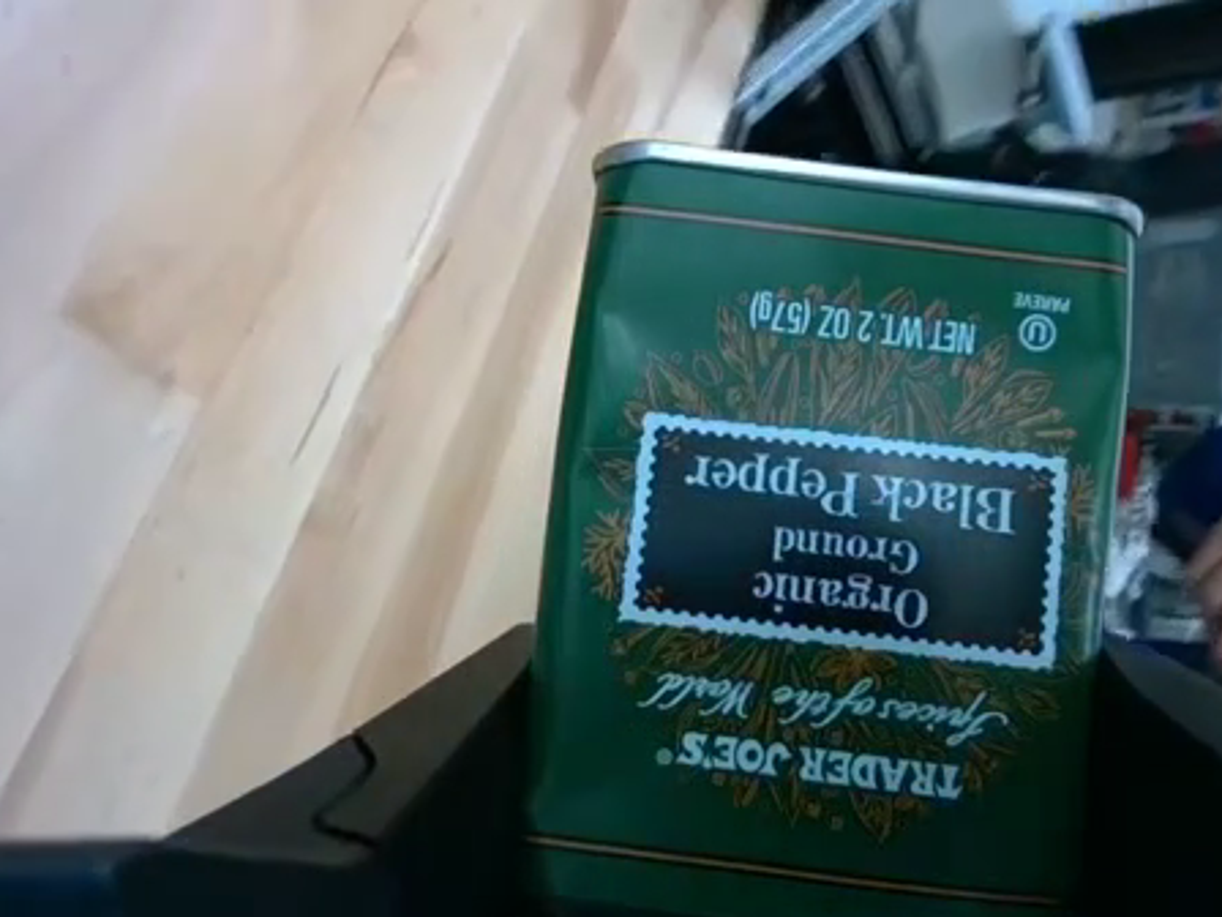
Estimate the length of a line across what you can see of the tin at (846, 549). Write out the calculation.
True size ~ 5.5 cm
Endpoints: (550, 519), (1101, 575)
Apparent size = sqrt((1101 - 550)**2 + (575 - 519)**2) = 554 px
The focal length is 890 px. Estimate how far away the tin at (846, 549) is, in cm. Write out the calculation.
Depth = focal length * true size / apparent size = 890 * 5.5 / 554 = 8.8 cm
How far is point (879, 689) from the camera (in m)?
0.085
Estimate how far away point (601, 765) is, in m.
0.085
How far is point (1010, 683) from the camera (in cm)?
8.6
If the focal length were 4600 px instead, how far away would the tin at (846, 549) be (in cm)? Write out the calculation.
Depth = focal length * true size / apparent size = 4600 * 5.5 / 554 = 45.7 cm
